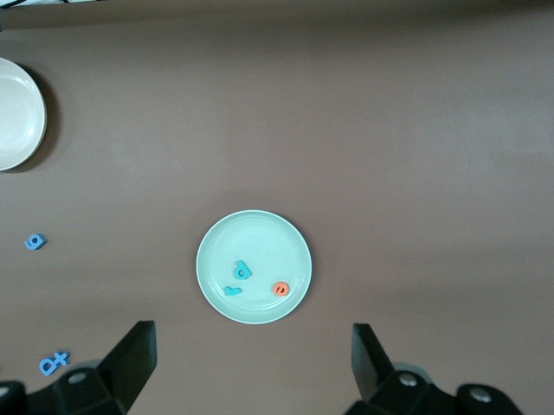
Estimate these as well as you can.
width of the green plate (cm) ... 20.0
